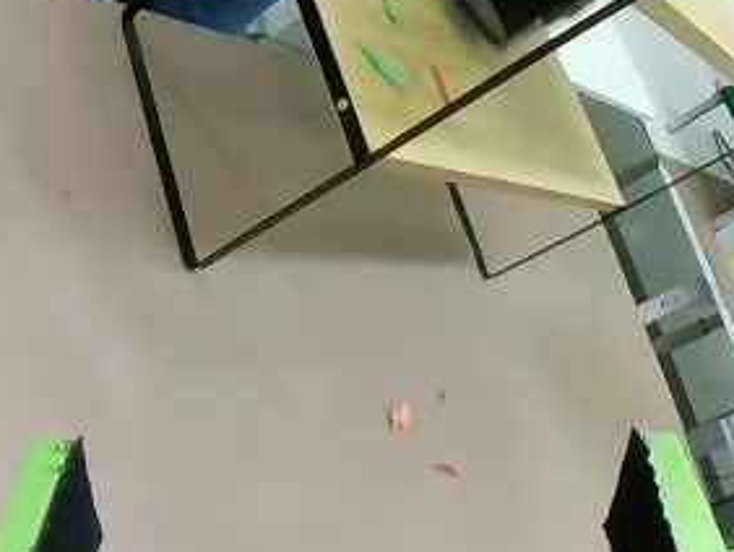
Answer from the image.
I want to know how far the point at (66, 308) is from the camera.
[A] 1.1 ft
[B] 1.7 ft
B
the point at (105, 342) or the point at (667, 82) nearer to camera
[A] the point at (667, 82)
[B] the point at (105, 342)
B
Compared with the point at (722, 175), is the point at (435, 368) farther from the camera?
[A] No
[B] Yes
A
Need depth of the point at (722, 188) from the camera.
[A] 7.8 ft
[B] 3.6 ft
A
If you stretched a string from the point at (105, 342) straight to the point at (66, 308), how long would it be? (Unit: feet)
0.1 ft
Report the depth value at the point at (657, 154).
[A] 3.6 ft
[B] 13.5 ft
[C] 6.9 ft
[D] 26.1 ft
C
